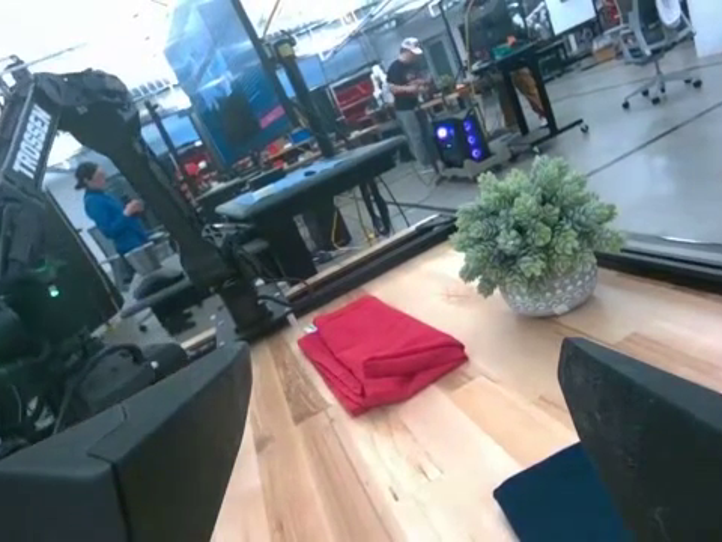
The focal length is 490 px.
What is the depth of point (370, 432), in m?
0.43
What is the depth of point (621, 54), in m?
4.87
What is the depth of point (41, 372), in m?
0.41
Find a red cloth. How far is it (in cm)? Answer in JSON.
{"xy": [366, 362], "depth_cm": 46.7}
